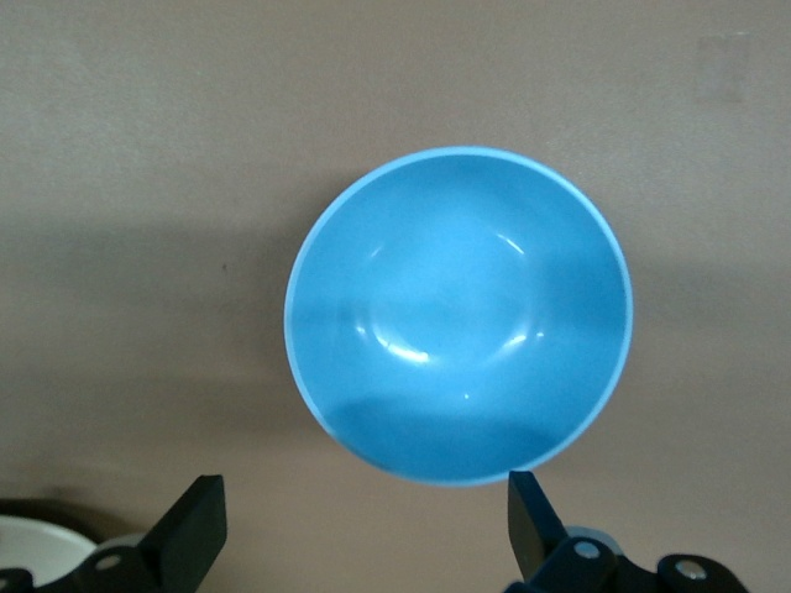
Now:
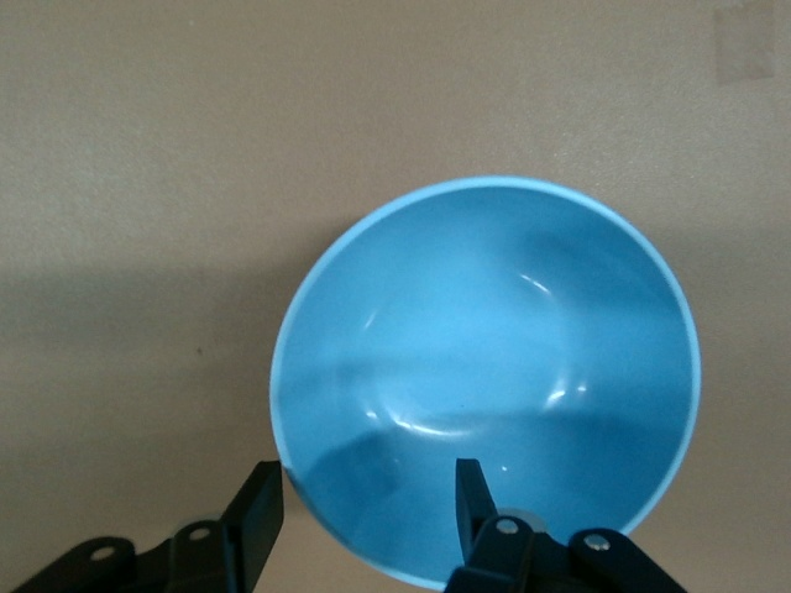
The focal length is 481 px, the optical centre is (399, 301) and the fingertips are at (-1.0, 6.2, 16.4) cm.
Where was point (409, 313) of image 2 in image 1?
[406, 255]
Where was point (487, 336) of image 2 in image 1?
[467, 284]
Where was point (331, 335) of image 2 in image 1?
[340, 267]
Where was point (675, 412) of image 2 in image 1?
[606, 366]
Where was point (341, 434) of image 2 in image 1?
[342, 359]
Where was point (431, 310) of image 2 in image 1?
[424, 256]
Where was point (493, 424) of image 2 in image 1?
[463, 359]
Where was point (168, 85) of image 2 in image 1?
[229, 36]
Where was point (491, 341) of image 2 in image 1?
[469, 289]
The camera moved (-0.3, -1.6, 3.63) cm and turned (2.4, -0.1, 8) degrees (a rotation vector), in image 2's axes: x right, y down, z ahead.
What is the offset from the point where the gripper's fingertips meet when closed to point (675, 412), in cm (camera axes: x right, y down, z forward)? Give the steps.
In image 1: (606, 366)
Lens distortion: small
With the camera's turn undone = (606, 366) rotated by (-2.4, 0.1, -8) degrees = (617, 357)
Parallax in x = 617 − 675 = -58 px
Pixels from centre = 617 − 399 = 218 px
Depth = (focal length × move right − pixels from centre × move ahead) ÷ parallax = (481 × (-0.3) − 218 × 3.63) ÷ (-58) = (-144.3 − 791.34) ÷ (-58) = -935.64 ÷ (-58) = 16.1 cm
Right of the camera ≈ 9.4 cm
Down from the camera ≈ 3.7 cm
From the fingertips = (right, down, depth) − fingertips = (9.4, 3.7, 16.1) − (-1.0, 6.2, 16.4) = (10.4, -2.5, -0.3) cm
Between the fingers? no
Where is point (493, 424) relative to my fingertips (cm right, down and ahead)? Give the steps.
In image 1: (463, 359)
Lens distortion: small
With the camera's turn undone = (463, 359) rotated by (-2.4, 0.1, -8) degrees = (473, 370)
Parallax in y = 370 − 424 = -54 px
Pixels from centre = 370 − 301 = 69 px
Depth = (focal length × move down − pixels from centre × move ahead) ÷ parallax = (481 × (-1.6) − 69 × 3.63) ÷ (-54) = (-769.6 − 250.47) ÷ (-54) = -1020.07 ÷ (-54) = 18.9 cm
Right of the camera = (x − centre x) × depth ÷ focal length = (493 − 399) × 18.9 ÷ 481 = 3.7 cm
Down from the camera = (y − centre y) × depth ÷ focal length = (424 − 301) × 18.9 ÷ 481 = 4.8 cm
From the fingertips = (right, down, depth) − fingertips = (3.7, 4.8, 18.9) − (-1.0, 6.2, 16.4) = (4.7, -1.4, 2.5) cm
Between the fingers? no
